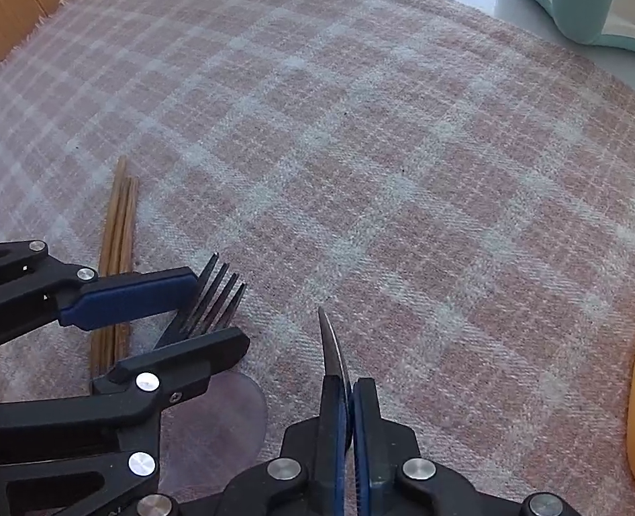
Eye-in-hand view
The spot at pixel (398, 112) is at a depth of 0.191 m.
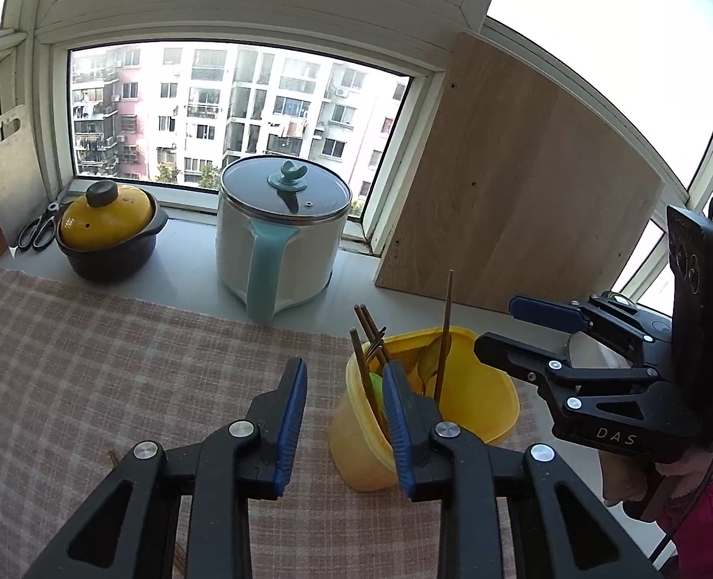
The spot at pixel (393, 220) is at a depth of 0.523 m.
